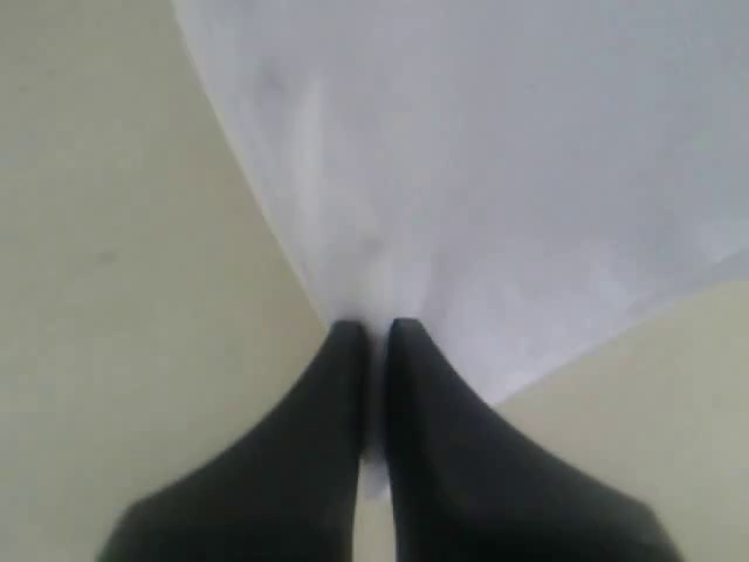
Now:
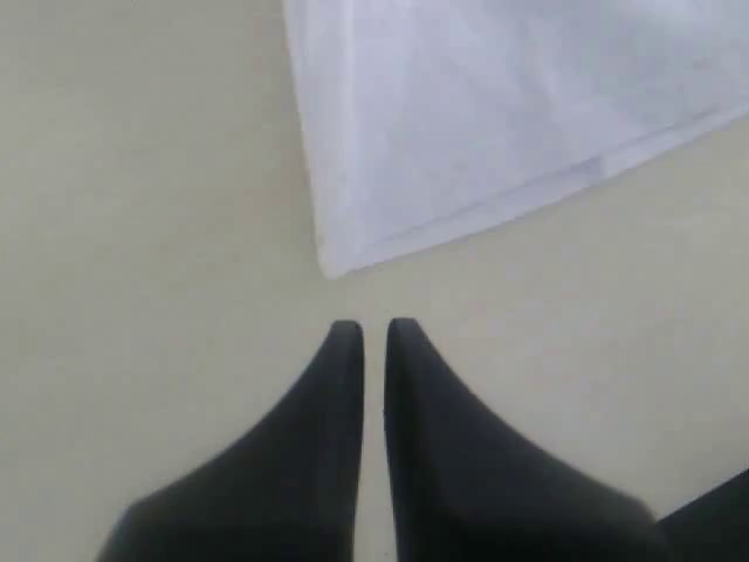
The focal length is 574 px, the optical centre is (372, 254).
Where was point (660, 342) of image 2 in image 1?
out of view
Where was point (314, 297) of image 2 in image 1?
out of view
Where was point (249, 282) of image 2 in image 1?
out of view
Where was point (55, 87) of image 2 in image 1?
out of view
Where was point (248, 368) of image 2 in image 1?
out of view
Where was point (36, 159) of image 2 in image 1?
out of view
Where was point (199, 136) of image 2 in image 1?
out of view
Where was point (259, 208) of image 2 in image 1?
out of view
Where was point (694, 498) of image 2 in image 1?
out of view
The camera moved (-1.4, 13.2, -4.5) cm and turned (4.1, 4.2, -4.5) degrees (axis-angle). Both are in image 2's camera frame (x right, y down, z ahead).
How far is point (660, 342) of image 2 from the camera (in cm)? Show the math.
Match in image 1: out of view, so can't triangulate
Depth by eye ≈ 23.9 cm
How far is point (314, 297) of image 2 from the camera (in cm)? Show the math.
Match in image 1: out of view, so can't triangulate
Depth by eye ≈ 20.7 cm
